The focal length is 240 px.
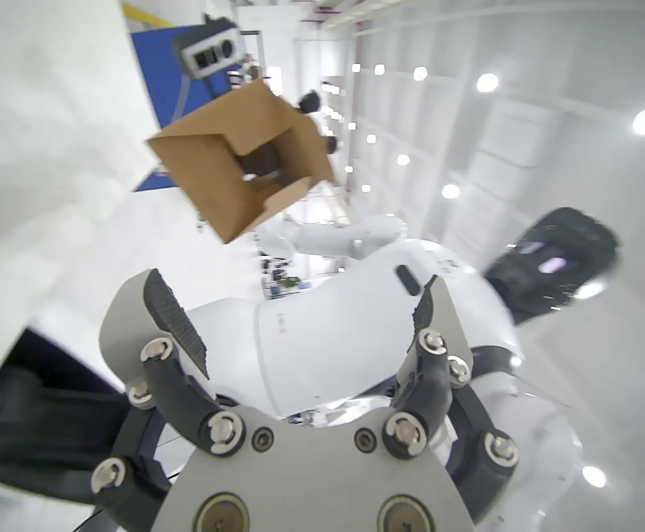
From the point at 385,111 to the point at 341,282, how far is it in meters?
7.638

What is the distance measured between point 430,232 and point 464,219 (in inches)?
38.81

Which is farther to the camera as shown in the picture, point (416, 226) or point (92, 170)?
point (416, 226)

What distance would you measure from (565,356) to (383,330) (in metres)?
4.444

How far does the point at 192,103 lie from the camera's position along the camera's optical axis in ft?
3.169

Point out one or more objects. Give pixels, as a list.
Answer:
- carton (241, 166)

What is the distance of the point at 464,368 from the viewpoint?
85 millimetres

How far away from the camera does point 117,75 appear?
1.317ft

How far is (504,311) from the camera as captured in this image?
0.375m

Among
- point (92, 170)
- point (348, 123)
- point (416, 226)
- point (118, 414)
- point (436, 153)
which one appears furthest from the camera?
point (348, 123)

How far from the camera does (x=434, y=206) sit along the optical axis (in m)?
5.658

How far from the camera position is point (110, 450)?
527mm

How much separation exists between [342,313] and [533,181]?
5.043 m

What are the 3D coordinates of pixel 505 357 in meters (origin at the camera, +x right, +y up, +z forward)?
(0.278, -0.123, 0.338)

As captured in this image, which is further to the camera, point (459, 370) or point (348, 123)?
point (348, 123)

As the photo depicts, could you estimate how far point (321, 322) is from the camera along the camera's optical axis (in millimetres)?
396

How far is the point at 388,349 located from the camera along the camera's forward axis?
36.0cm

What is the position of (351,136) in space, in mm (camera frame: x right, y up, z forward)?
(1242, 4489, 7825)
